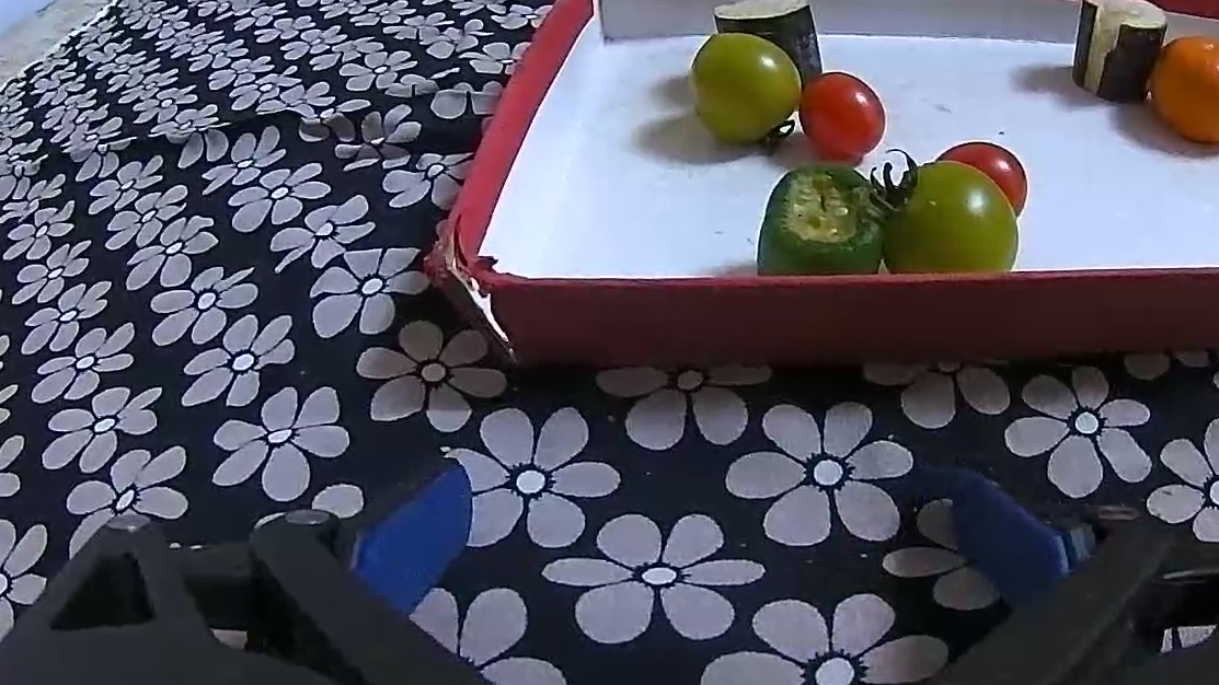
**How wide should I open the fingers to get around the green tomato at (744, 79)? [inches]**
About 1.3 inches.

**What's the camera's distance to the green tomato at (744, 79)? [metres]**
About 0.248 metres.

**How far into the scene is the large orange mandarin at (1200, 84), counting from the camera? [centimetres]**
About 24.9 centimetres.

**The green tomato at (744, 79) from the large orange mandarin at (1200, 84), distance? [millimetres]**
About 164 millimetres.

